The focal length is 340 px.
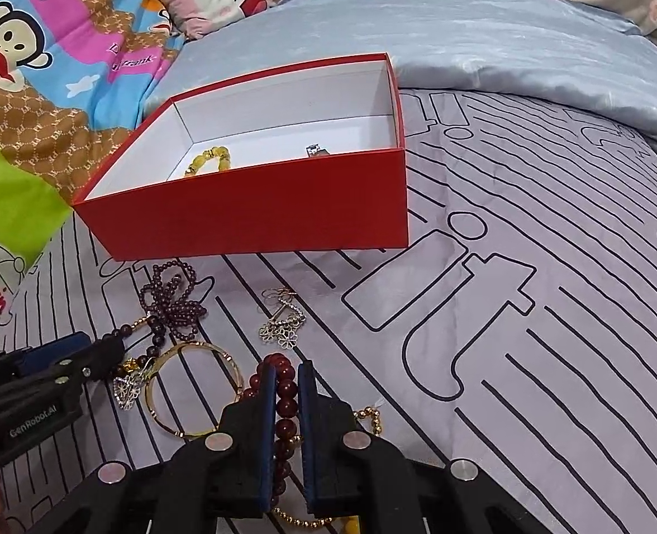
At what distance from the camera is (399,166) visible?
15.8 centimetres

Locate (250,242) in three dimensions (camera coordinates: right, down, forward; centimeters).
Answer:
(-4.8, -1.5, 21.2)

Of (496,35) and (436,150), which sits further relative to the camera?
(496,35)

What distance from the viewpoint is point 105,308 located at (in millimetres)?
214

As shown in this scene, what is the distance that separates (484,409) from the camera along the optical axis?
0.14 metres

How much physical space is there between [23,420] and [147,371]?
0.304 ft

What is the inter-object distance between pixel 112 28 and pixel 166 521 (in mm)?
843

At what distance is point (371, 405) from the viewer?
0.482 feet

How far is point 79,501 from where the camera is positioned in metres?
0.05

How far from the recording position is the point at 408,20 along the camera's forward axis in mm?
482

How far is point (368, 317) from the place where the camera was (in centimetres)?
17.6

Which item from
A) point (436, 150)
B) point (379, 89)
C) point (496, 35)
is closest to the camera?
point (436, 150)

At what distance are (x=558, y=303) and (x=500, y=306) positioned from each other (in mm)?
36

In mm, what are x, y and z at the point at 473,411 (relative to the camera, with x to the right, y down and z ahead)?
(66, 62, 135)

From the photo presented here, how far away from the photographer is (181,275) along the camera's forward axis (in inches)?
8.64

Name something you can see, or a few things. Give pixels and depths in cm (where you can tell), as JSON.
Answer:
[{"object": "pale blue pillow", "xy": [509, 37], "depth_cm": 38.7}, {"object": "silver flower chain", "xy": [283, 324]}, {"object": "red bead bracelet", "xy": [286, 405]}, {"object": "yellow bead bracelet", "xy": [210, 162]}]

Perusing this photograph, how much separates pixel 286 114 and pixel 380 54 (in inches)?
4.42

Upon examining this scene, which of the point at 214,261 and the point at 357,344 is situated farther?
the point at 214,261
